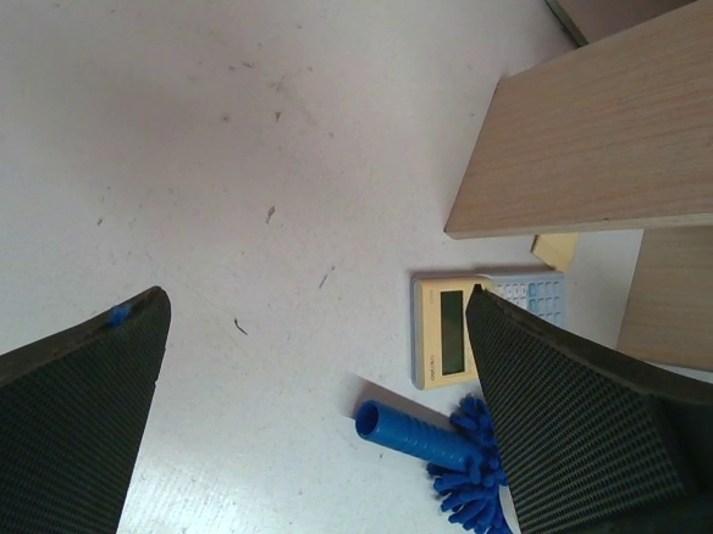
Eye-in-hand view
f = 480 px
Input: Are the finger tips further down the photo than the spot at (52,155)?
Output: Yes.
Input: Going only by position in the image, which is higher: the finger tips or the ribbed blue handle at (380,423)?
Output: The finger tips.
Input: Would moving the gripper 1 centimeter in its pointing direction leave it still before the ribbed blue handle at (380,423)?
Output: Yes.
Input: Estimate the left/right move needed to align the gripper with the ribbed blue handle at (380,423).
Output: Right: 1.5 inches.
